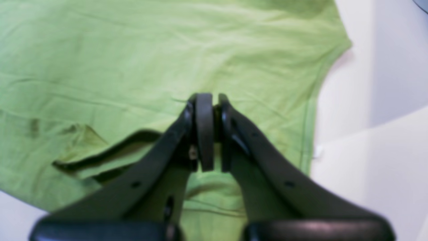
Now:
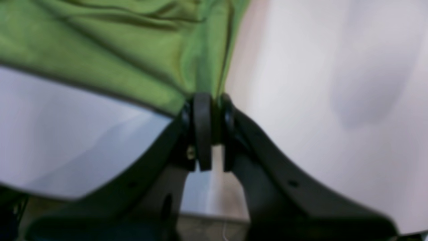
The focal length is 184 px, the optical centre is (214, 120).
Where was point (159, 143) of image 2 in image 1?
on the gripper
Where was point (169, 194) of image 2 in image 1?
on the gripper
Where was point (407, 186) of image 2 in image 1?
out of view
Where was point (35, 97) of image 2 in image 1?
out of view
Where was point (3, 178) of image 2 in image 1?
out of view
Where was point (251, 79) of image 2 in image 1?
out of view
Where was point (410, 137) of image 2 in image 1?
out of view
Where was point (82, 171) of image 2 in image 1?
out of view
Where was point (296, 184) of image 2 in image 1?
on the gripper
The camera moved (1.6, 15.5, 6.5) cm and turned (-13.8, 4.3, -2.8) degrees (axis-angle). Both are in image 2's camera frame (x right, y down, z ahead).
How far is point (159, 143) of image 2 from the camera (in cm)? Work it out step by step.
Same point in image 1: it moves with the camera, so can't triangulate
Depth by eye ≈ 7.8 cm
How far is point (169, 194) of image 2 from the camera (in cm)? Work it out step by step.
Same point in image 1: it moves with the camera, so can't triangulate
Depth by eye ≈ 7.3 cm
